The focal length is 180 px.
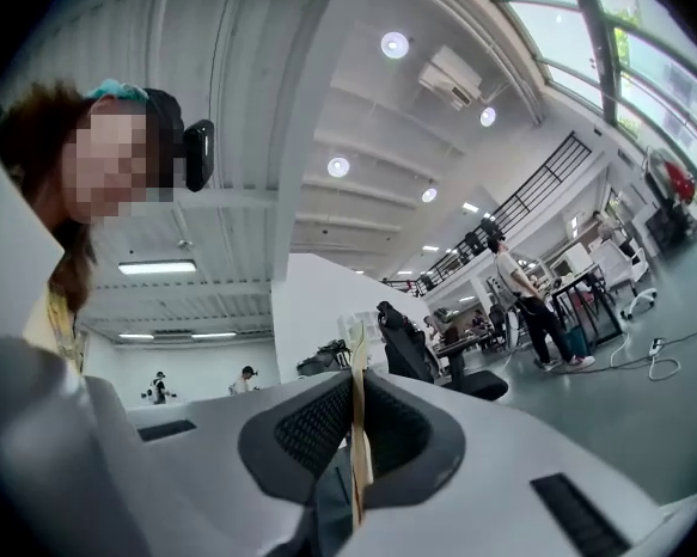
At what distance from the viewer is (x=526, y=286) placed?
130.7 cm

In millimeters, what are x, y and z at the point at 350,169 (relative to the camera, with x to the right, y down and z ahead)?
(40, -3175, 4801)

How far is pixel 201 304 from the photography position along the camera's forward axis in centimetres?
323.1

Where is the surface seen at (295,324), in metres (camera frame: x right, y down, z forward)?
(-0.832, 0.720, 2.750)

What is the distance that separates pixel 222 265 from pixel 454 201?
676.9cm

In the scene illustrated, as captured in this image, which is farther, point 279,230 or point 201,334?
point 201,334

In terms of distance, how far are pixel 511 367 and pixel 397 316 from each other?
7.365 ft

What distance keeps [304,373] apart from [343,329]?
1446 millimetres

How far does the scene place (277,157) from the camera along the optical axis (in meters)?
1.428

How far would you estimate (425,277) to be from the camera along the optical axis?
6801 millimetres

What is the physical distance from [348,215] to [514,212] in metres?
5.294

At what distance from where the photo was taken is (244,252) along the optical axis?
2.376 m

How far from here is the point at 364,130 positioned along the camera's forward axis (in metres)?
3.868

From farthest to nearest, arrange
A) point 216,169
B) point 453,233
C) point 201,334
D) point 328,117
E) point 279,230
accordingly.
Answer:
point 453,233 > point 201,334 > point 328,117 > point 279,230 > point 216,169

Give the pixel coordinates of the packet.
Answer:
(359, 368)

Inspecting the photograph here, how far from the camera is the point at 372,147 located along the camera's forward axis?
4.318m

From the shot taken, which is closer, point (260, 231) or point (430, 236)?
point (260, 231)

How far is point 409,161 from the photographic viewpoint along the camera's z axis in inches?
190.92
